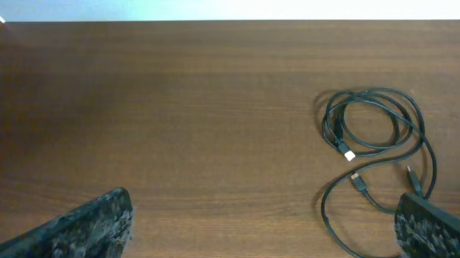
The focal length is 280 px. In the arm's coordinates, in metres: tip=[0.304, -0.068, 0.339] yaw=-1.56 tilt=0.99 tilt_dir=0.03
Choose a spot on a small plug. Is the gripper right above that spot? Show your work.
Small plug: at (412, 177)
Going straight down, the gripper lands at: (273, 253)
Error right in the picture: about 0.225 m
Error up in the picture: about 0.113 m
Picture right, in the arm's axes = (cos(yaw), sin(yaw)) = (cos(-1.56), sin(-1.56)) = (0.011, -1.000)
Picture up, in the arm's axes = (-sin(yaw), cos(yaw)) = (1.000, 0.011)
Move = error right * picture right + error up * picture up = 0.225 * (0.011, -1.000) + 0.113 * (1.000, 0.011) = (0.115, -0.224) m
New position = tip + move = (0.304, -0.068) + (0.115, -0.224) = (0.419, -0.292) m
Length of the move = sqrt(0.115^2 + (-0.224)^2) = 0.252 m
Lined up (within 0.02 m)? 0.252 >= 0.02, so no
